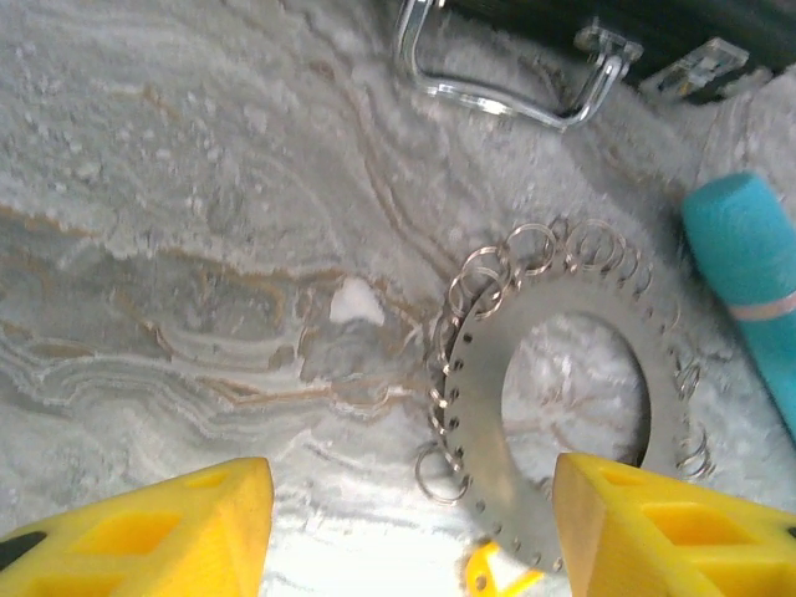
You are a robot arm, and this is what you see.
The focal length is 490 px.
Compared with the jaws, is the teal pen-like cylinder on the left or the right?
Answer: right
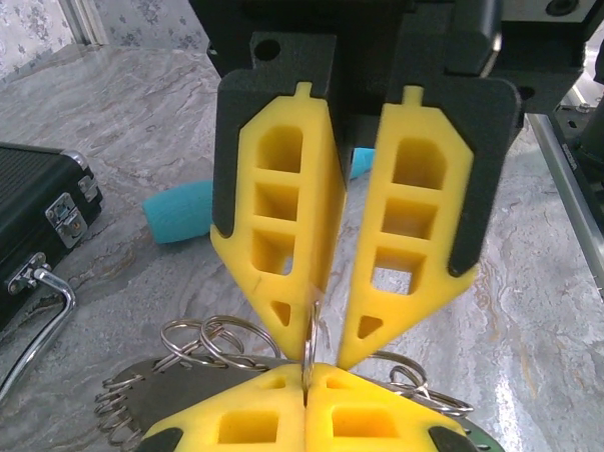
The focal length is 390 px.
Compared with the jaws, is the black case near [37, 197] on the left or the right?
Answer: left
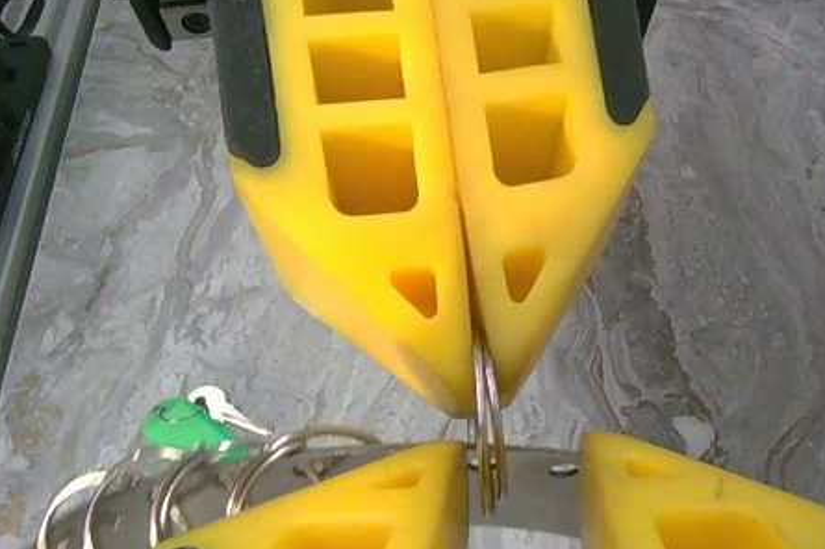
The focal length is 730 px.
Compared with the jaws, is the green key on the left or the right?
Answer: left
